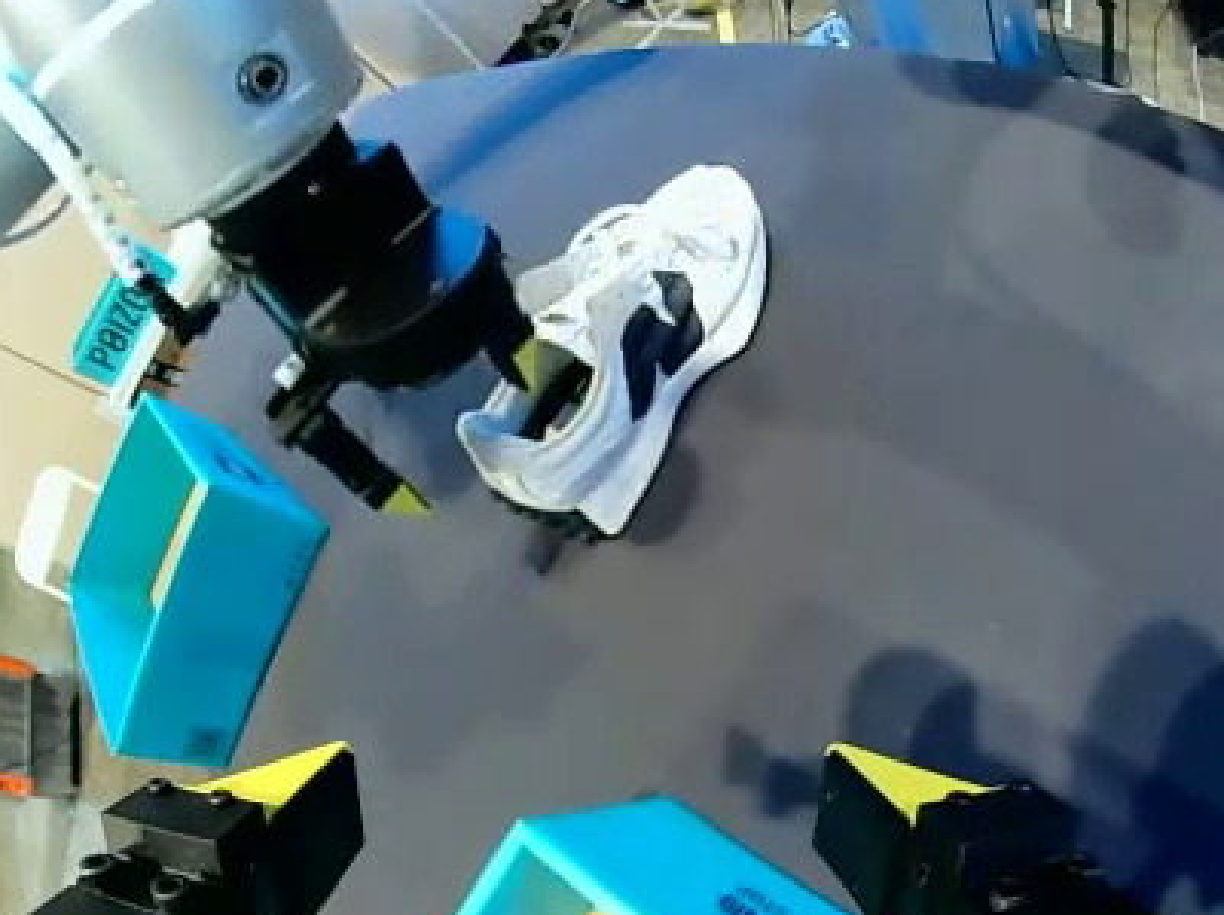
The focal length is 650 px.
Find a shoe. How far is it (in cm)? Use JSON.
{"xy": [654, 291], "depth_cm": 38.4}
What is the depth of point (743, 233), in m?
0.404
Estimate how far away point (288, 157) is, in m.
0.163
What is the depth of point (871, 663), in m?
0.325
